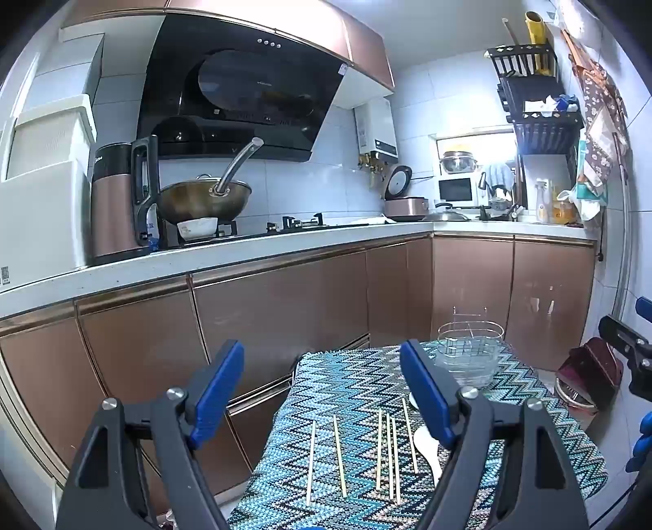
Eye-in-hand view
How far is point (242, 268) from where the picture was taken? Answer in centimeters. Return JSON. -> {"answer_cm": 53.8}
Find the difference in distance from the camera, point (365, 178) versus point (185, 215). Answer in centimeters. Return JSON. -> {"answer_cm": 104.6}
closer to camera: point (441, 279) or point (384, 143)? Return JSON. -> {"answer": "point (441, 279)"}
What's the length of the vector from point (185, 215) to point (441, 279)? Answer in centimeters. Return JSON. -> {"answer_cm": 121.4}
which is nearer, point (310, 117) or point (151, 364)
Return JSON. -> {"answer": "point (151, 364)"}
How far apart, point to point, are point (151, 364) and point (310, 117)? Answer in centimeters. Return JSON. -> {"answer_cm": 118.6}
